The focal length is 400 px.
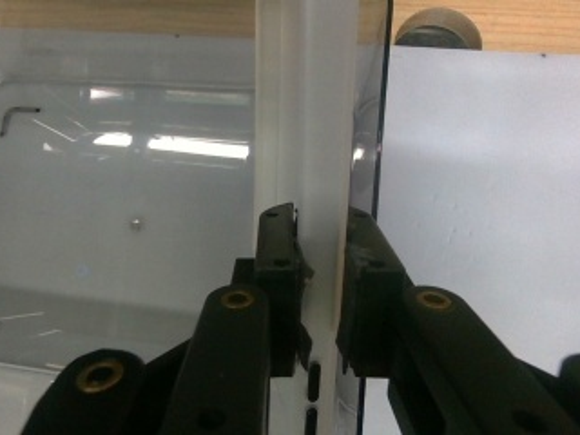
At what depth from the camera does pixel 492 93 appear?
210 mm

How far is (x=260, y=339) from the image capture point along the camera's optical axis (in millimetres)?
61

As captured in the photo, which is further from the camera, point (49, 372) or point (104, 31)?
point (104, 31)

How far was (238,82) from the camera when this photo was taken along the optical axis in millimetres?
221

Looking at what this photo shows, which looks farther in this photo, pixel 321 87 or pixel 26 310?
pixel 26 310

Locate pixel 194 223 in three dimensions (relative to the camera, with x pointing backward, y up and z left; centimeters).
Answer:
(-21.1, -0.3, 5.2)

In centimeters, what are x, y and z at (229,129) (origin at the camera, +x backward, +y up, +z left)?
(-21.7, 4.9, 3.4)

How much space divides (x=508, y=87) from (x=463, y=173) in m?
0.052

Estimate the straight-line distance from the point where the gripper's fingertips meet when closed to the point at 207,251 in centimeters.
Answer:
10.8

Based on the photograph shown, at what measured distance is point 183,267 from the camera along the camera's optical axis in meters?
0.208

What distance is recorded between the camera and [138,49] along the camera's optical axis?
0.228 meters

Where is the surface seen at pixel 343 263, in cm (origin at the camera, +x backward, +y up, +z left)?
(-8.2, -1.0, -1.1)

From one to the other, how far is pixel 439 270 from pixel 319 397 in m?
0.132

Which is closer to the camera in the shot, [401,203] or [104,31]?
[401,203]

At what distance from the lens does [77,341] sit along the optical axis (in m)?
0.207

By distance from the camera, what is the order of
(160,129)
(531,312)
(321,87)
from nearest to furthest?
(321,87) < (531,312) < (160,129)

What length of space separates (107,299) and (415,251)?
0.540 ft

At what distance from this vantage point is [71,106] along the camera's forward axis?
226 mm

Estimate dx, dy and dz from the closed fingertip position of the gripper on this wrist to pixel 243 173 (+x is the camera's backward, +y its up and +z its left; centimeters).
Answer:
(-10.2, 3.1, 2.9)

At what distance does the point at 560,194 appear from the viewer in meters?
0.201

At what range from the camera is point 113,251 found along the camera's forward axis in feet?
0.696

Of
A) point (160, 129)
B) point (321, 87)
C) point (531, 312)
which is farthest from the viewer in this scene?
point (160, 129)

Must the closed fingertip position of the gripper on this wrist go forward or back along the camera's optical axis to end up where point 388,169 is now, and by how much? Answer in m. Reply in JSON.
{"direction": "forward", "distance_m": 0.096}

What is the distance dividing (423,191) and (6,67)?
25.7 cm

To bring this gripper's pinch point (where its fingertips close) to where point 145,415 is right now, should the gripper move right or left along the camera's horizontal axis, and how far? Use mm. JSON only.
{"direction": "left", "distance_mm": 25}

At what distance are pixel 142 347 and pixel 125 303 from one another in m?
0.025
